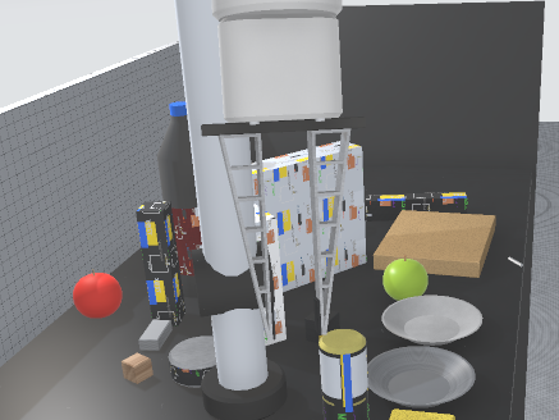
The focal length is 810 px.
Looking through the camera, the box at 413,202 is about 157 cm away.
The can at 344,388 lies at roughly 89 cm from the camera.
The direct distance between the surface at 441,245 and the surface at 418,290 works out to 18 cm.
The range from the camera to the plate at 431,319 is 119 cm.
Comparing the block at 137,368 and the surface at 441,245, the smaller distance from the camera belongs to the block at 137,368.
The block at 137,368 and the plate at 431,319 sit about 43 cm from each other.
